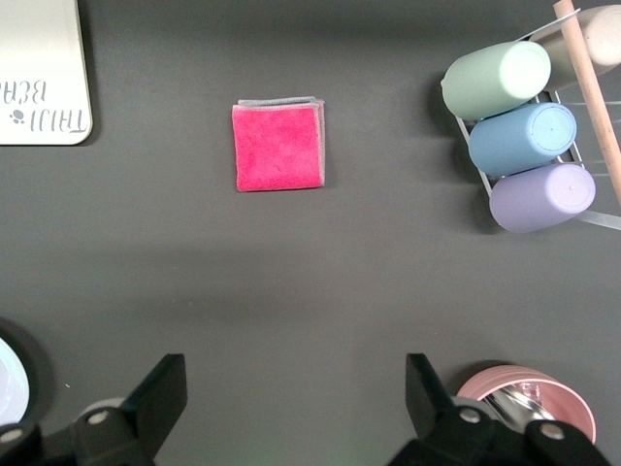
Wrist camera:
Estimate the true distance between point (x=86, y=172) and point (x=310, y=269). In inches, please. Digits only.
13.8
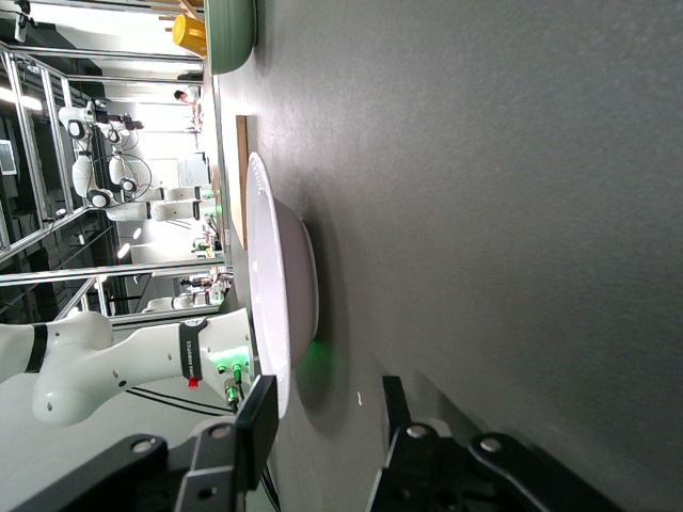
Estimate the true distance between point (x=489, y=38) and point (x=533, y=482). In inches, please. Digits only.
4.4
